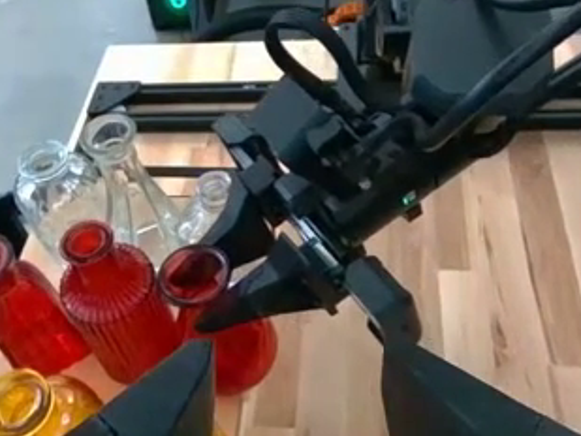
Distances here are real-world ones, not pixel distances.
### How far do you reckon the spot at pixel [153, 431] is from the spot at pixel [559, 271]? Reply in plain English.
The distance of the spot at pixel [153, 431] from the spot at pixel [559, 271] is about 24 inches.

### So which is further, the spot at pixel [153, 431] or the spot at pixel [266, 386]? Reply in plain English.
From the camera's viewpoint, the farther of the spot at pixel [153, 431] and the spot at pixel [266, 386] is the spot at pixel [266, 386].

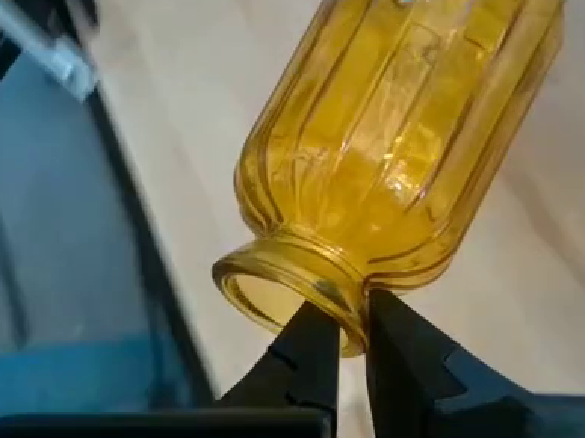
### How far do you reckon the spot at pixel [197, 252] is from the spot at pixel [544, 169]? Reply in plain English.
The distance of the spot at pixel [197, 252] from the spot at pixel [544, 169] is about 9 inches.

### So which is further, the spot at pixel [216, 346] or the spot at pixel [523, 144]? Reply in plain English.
From the camera's viewpoint, the farther of the spot at pixel [216, 346] and the spot at pixel [523, 144] is the spot at pixel [216, 346].

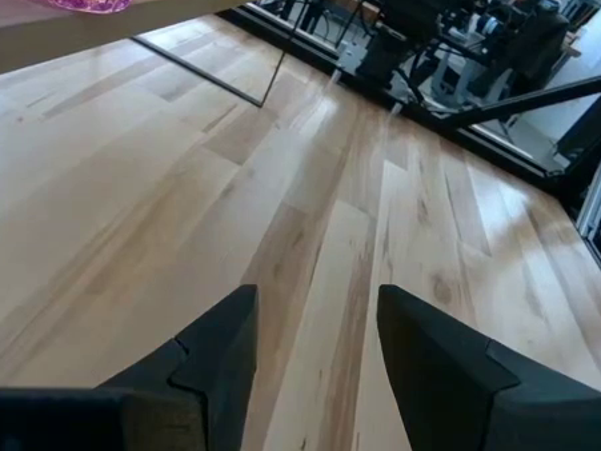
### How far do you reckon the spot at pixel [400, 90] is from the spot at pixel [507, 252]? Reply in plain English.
The distance of the spot at pixel [400, 90] from the spot at pixel [507, 252] is about 14 inches.

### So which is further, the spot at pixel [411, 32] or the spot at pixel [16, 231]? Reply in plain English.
From the camera's viewpoint, the farther of the spot at pixel [411, 32] and the spot at pixel [16, 231] is the spot at pixel [411, 32].

